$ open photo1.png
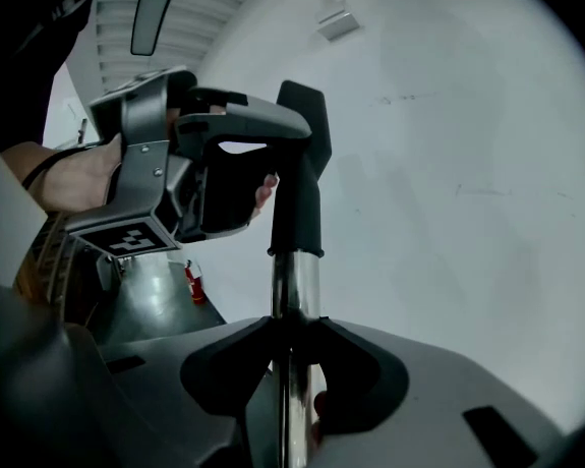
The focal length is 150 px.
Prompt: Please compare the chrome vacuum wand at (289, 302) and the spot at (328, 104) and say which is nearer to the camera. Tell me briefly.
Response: Going with the chrome vacuum wand at (289, 302).

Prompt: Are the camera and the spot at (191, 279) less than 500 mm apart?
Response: Nope.

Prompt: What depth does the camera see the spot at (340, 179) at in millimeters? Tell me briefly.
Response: It's roughly 273 mm from the lens.

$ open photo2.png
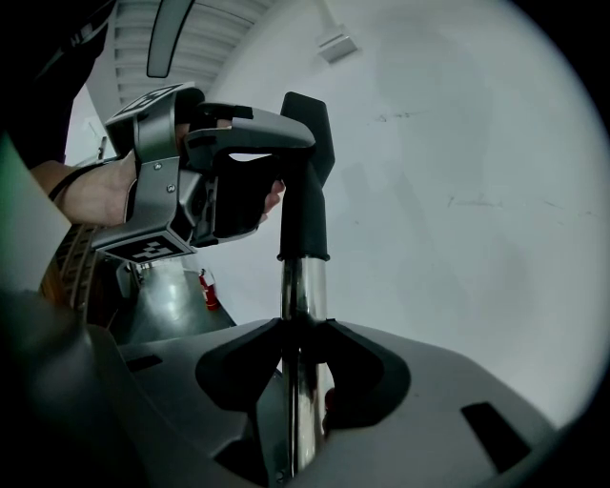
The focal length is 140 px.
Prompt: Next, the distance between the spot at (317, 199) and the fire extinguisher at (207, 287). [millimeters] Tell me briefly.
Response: About 1440 mm.

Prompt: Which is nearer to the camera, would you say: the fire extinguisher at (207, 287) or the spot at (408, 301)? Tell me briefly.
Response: Going with the spot at (408, 301).

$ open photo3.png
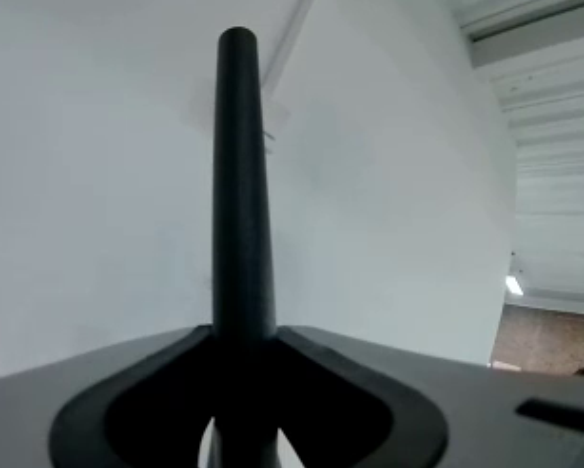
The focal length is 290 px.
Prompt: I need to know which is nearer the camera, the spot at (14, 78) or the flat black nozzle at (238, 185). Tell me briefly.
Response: Should be the flat black nozzle at (238, 185).

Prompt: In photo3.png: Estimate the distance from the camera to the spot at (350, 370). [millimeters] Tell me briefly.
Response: Estimated at 75 mm.

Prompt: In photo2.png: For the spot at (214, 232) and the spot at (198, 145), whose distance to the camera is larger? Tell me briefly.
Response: I think the spot at (214, 232).

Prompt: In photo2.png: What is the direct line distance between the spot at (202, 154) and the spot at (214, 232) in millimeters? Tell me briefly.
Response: It's about 68 mm.

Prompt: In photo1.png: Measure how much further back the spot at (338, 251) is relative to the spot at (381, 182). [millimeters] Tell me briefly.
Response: Something like 77 mm.

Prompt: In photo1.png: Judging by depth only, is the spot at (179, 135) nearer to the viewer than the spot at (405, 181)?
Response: Yep.

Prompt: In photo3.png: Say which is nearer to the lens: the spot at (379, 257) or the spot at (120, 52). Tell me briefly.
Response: The closer one is the spot at (120, 52).

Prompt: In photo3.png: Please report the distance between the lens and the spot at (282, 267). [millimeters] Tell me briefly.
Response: Roughly 528 mm from the viewpoint.

